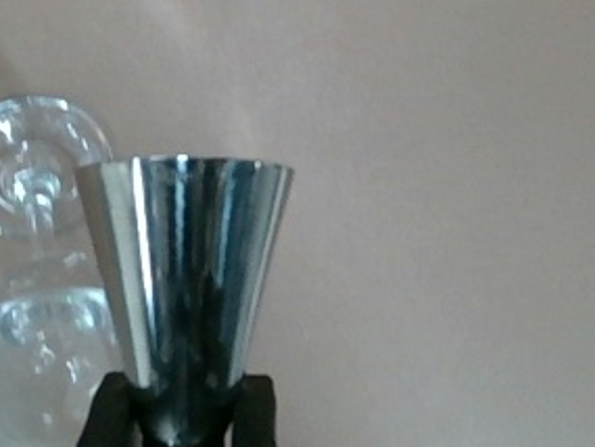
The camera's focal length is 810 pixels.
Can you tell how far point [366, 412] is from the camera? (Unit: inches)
20.0 in

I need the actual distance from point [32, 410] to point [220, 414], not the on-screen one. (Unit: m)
0.114 m

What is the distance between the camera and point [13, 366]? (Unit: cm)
22.8 cm

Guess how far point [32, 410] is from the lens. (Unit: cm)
23.3 cm

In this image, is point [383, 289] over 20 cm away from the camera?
Yes

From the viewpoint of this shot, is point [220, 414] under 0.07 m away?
No

